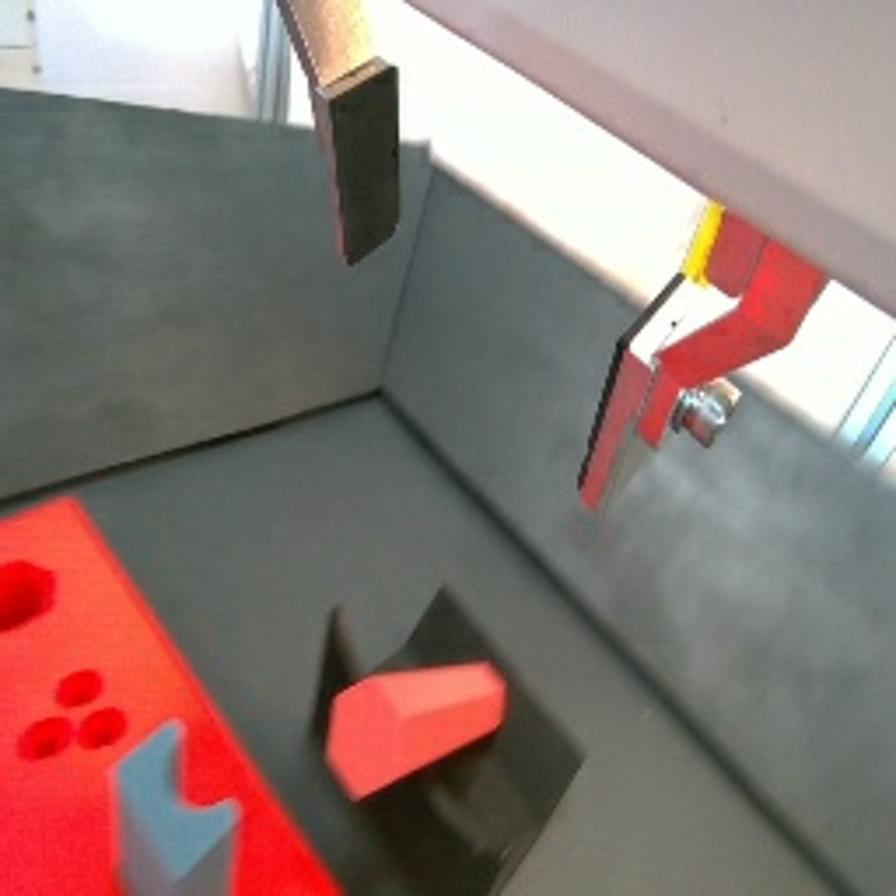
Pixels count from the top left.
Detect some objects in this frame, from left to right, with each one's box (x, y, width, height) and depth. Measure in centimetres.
red board with holes: [0, 500, 340, 396], 24.9 cm
gray plastic bracket: [112, 721, 130, 175], 16.9 cm
black plastic holder: [312, 588, 272, 308], 24.1 cm

